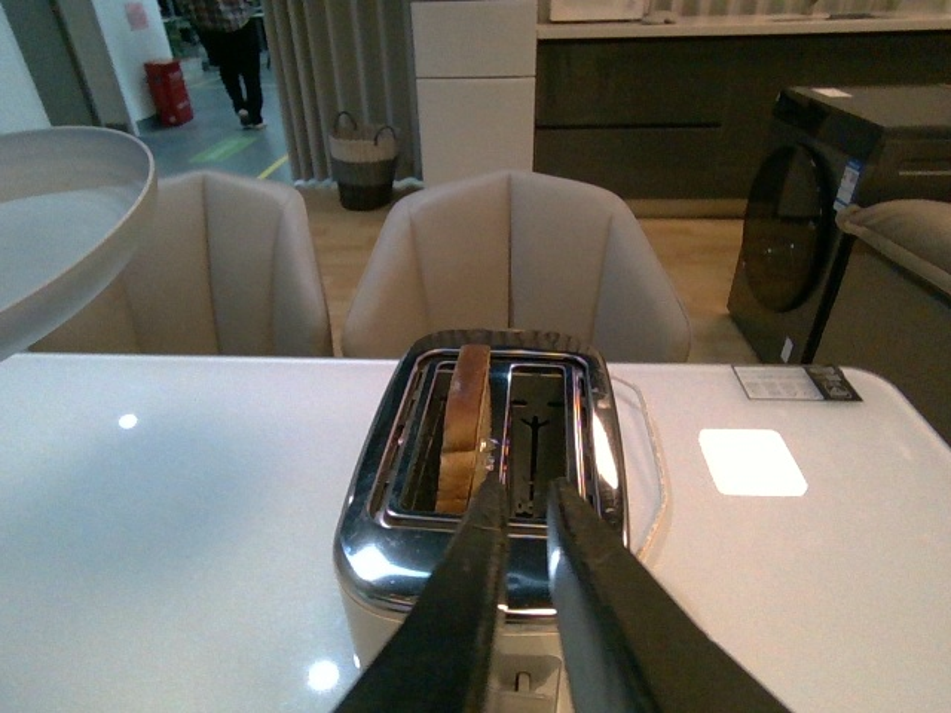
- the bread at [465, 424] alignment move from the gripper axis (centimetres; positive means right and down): (-1.4, 12.3)
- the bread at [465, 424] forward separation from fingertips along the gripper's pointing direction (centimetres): 19.0
